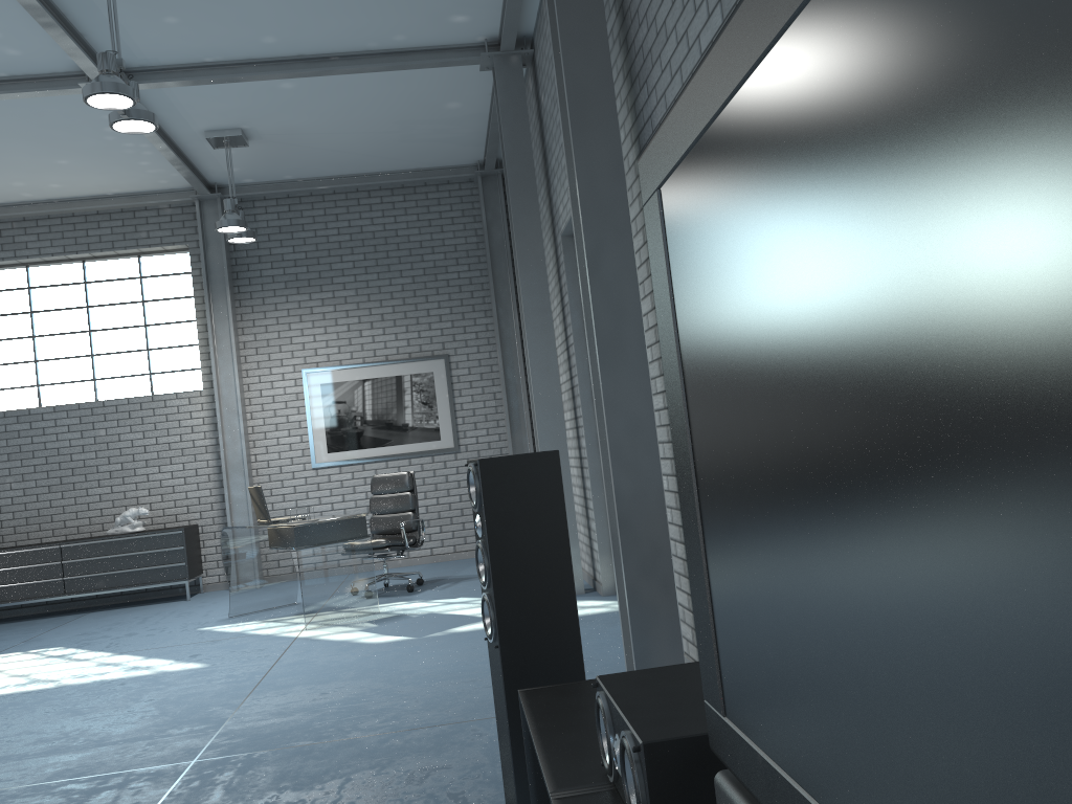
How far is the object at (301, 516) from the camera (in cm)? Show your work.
Edges: (282, 518), (320, 513)
True size ≈ 26.4 cm
Size in the image = √((320 - 282)² + (518 - 513)²) = 38 px
Focal length ≈ 930 px
Distance from the camera = focal length · true size / size in the image = 930 · 26.4 / 38 = 646.1 cm
